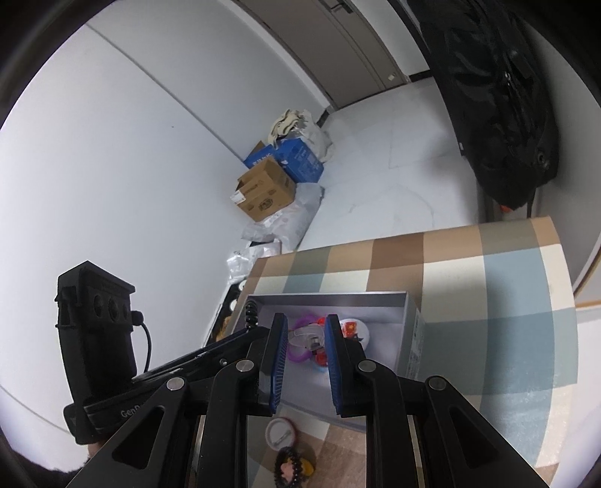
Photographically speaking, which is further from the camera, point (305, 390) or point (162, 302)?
point (162, 302)

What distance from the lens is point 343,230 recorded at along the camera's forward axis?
99.2 cm

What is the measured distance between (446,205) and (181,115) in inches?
53.58

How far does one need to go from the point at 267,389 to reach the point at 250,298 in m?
0.200

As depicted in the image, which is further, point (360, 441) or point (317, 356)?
point (317, 356)

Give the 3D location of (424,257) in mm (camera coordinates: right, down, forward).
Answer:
(122, -4, 218)

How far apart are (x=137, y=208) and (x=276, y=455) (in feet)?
3.468

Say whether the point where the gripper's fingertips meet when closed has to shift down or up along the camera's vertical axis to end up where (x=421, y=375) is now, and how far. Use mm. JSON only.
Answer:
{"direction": "down", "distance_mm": 58}

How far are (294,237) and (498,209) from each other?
2.845 ft

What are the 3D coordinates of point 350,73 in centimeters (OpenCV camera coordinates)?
(42.7, -182.9, 168.0)

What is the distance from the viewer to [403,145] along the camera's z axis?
107.5 centimetres

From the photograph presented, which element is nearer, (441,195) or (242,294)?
(242,294)

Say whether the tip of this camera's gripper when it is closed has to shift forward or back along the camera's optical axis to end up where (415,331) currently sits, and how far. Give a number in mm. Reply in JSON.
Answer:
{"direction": "forward", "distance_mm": 22}

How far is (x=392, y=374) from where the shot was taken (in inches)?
2.79

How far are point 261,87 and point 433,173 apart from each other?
1.470 m

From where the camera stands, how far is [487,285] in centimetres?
15.7

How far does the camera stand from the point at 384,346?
0.189 meters

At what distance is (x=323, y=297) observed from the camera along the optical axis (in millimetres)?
195

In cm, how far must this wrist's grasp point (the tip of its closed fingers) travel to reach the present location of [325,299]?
7.1

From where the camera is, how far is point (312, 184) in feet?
3.995

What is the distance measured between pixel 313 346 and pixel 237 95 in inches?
67.26

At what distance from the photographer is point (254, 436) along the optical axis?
0.208 metres

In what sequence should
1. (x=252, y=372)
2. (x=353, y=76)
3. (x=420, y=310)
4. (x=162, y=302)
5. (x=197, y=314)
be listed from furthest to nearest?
(x=353, y=76), (x=197, y=314), (x=162, y=302), (x=420, y=310), (x=252, y=372)

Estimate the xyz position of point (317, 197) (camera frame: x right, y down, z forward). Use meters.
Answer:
(0.058, -0.332, 1.185)

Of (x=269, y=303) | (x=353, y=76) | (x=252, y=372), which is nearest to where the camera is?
(x=252, y=372)

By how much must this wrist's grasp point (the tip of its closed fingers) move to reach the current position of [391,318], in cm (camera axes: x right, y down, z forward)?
(7.3, 1.4, 6.0)

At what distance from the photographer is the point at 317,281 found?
29.7 centimetres
